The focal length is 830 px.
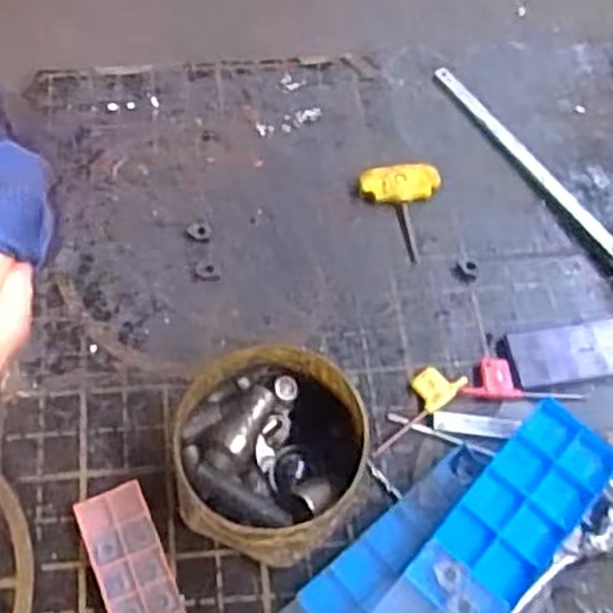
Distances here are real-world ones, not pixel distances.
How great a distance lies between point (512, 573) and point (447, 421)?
9.6 centimetres

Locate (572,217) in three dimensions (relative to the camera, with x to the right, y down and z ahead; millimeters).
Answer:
(188, -64, 607)

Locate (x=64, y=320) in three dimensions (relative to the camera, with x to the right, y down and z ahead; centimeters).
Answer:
(-16.3, 0.9, 54.9)

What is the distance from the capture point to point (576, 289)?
23.02 inches

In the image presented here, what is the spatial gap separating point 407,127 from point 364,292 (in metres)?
0.142

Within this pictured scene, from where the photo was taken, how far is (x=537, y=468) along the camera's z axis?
1.653 ft

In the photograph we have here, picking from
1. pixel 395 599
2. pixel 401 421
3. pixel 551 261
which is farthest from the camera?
pixel 551 261

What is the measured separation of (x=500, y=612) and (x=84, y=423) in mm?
266

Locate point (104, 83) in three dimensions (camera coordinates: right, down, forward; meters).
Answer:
(-0.158, -0.175, 0.629)

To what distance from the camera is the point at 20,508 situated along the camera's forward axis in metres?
0.498

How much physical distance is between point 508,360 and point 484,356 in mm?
15

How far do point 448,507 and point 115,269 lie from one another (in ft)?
0.869

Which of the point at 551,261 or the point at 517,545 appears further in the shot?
the point at 551,261

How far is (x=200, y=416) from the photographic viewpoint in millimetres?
513

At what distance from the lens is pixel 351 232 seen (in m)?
0.594

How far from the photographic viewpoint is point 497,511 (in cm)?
49.4

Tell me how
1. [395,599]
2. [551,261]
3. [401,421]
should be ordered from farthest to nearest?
[551,261]
[401,421]
[395,599]

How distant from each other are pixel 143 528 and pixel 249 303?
0.528ft

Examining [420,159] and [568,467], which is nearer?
[568,467]

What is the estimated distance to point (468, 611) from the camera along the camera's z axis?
470 millimetres

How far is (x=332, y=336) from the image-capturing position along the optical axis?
557 mm

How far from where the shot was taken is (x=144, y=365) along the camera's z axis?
0.542 m

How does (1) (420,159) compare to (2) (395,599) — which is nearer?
(2) (395,599)
